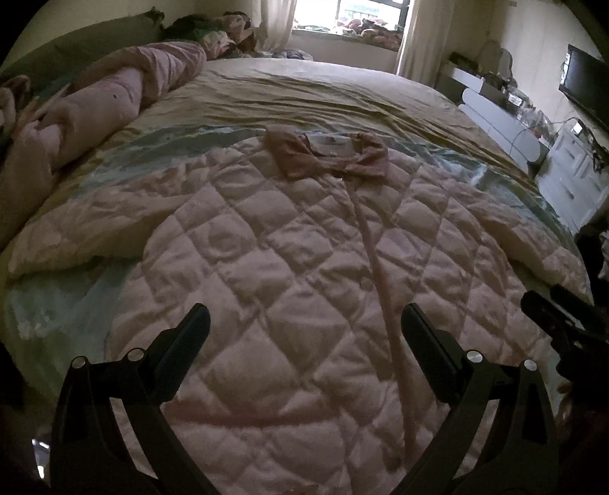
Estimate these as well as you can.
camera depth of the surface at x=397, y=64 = 190.8 cm
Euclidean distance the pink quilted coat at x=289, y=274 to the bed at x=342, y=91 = 80.4 cm
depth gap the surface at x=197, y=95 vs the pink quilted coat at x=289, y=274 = 44.2 cm
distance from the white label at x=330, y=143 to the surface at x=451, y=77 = 256.0 cm
